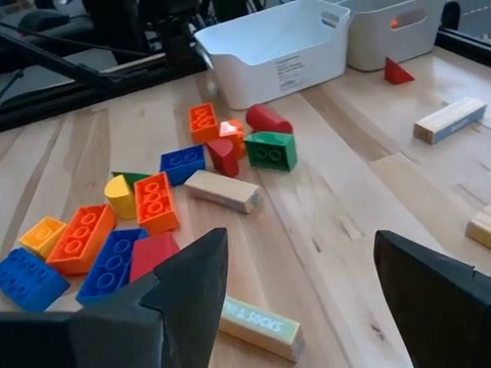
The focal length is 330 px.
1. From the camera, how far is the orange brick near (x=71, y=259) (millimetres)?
Close to 263 mm.
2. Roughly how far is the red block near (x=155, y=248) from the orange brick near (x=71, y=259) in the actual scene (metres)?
Estimated: 0.077 m.
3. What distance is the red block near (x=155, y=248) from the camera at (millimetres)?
247 mm.
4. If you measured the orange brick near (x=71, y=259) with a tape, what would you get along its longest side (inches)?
It's about 2.7 in long.
